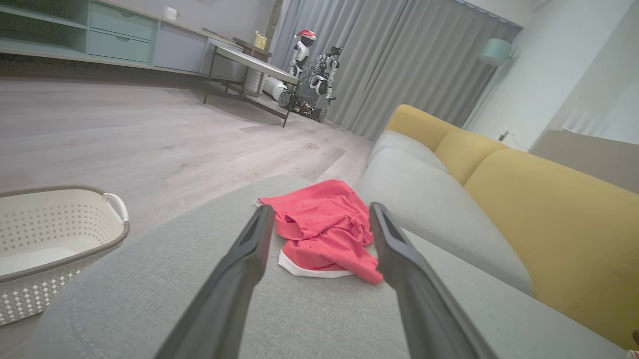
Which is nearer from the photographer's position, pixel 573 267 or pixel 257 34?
pixel 573 267

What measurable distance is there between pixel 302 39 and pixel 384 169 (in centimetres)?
311.5

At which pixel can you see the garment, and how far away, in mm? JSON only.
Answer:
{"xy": [325, 226], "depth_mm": 343}

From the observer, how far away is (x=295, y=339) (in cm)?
23.4

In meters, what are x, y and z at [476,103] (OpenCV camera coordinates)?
(2.152, -1.191, 3.285)

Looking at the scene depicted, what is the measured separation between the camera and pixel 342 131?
3473 mm

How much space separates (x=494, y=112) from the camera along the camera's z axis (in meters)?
2.525

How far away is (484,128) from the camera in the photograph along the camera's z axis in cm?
259.2

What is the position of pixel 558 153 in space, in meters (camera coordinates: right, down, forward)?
(1.412, -0.215, 1.383)

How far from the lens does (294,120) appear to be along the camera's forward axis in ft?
9.233

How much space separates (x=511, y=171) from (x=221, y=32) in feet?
9.462

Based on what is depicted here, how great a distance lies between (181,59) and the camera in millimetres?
1961

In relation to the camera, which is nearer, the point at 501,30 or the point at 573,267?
the point at 573,267

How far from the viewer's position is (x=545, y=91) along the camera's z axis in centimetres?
176.7

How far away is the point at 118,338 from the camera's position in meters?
0.194

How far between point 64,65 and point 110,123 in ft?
3.163

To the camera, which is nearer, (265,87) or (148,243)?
(148,243)

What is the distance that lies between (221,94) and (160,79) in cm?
55.0
